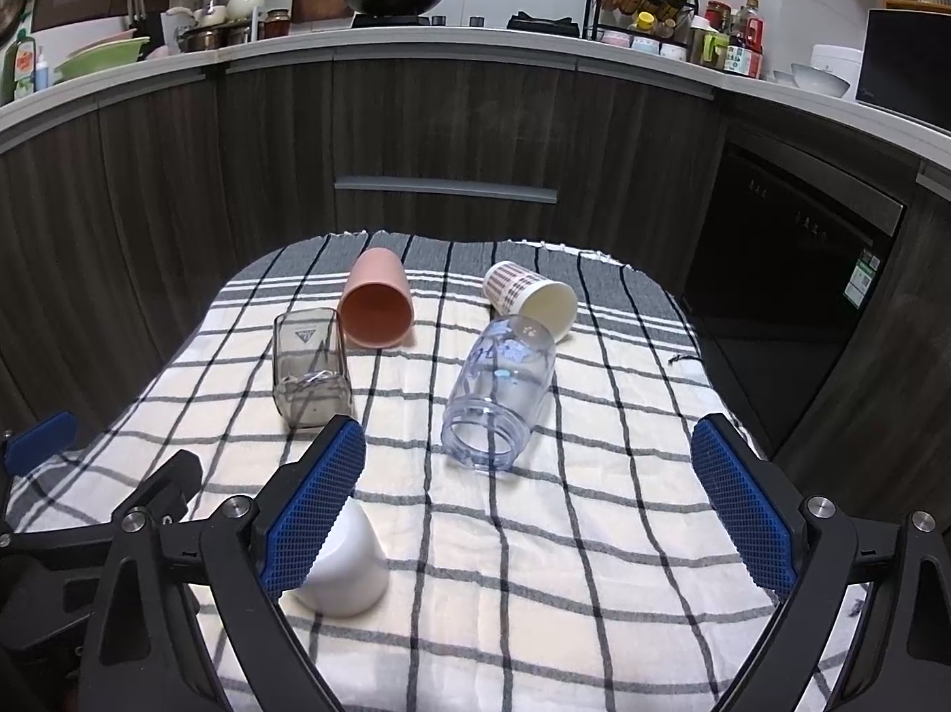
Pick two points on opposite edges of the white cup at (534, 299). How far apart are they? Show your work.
Actual size ≈ 10.8 cm
Endpoints: (485, 275), (575, 319)
Size in the image = sqrt((575 - 485)^2 + (319 - 275)^2) = 100 px
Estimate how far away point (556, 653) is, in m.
0.178
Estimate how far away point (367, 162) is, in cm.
98.1
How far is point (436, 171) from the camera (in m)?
1.003
